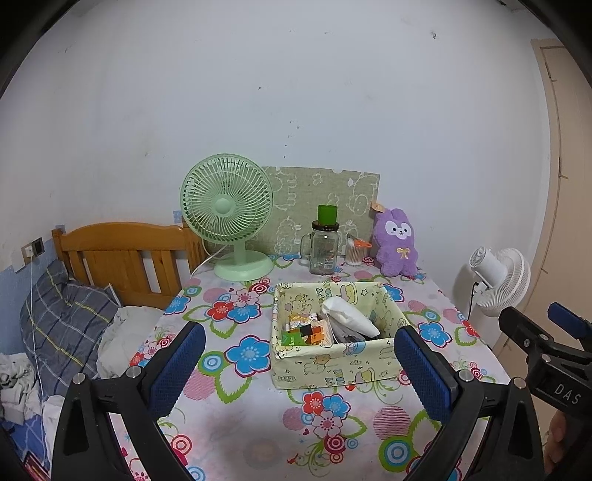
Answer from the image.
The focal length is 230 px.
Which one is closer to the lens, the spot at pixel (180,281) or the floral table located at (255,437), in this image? The floral table located at (255,437).
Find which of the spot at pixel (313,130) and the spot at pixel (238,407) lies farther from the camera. The spot at pixel (313,130).
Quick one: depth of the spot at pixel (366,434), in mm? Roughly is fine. 223 mm.
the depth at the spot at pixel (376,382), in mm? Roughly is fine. 306 mm.
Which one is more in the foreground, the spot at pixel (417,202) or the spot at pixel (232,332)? The spot at pixel (232,332).
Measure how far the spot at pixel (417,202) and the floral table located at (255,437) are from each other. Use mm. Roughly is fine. 785 mm.
